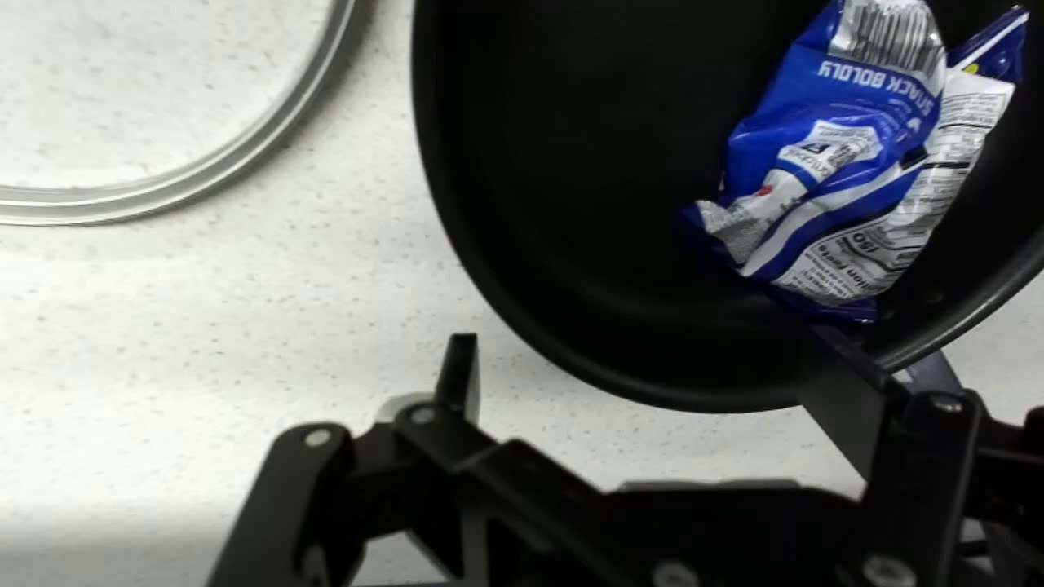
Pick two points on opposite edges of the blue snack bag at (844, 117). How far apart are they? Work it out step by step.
Actual size ≈ 8.4 cm
Endpoints: (776, 75), (957, 189)
Size in pixels = √((957 − 776)² + (189 − 75)²) = 214 px
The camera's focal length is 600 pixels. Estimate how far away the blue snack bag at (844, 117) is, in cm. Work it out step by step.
Distance from the camera = focal length × actual size ÷ size in pixels = 600 × 8.4 ÷ 214 = 23.6 cm
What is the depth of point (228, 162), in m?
0.247
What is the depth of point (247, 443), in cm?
31.9
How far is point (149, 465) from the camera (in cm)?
31.8
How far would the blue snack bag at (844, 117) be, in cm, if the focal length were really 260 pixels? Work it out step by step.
Distance from the camera = focal length × actual size ÷ size in pixels = 260 × 8.4 ÷ 214 = 10.2 cm
